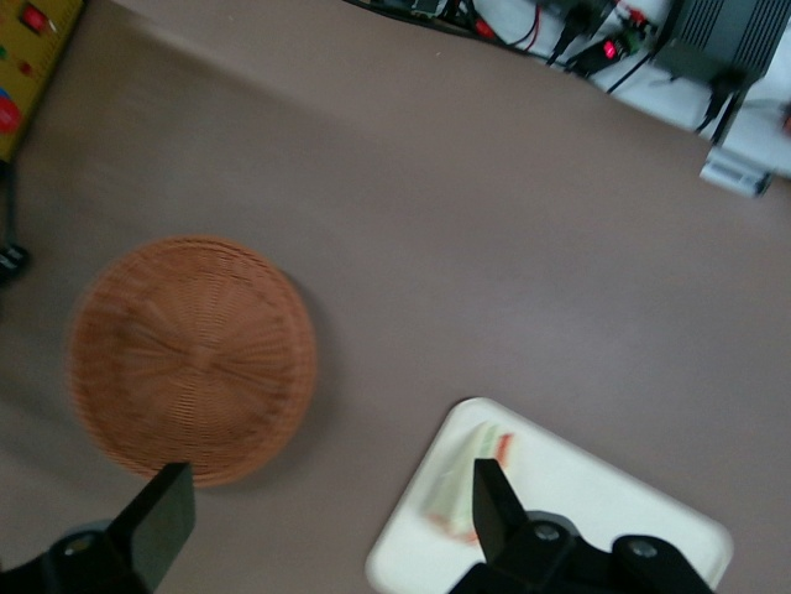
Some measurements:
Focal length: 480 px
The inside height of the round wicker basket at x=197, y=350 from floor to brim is 0.04 m.
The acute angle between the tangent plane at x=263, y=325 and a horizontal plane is 1°.
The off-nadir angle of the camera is 4°.
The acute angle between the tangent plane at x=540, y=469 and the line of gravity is 89°.
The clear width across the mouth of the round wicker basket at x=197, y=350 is 0.27 m.
